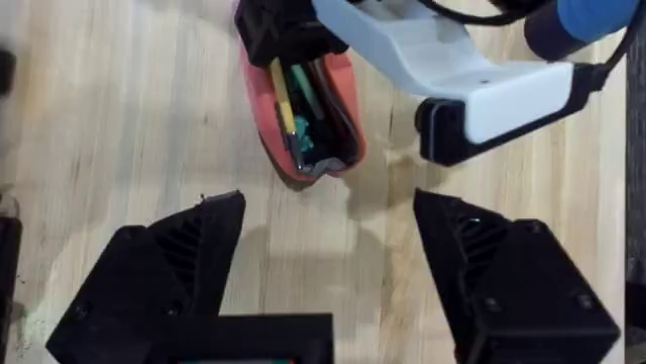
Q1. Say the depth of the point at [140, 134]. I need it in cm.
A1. around 39.8 cm

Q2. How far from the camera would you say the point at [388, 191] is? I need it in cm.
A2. around 43.0 cm

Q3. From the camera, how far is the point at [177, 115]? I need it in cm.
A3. around 40.4 cm

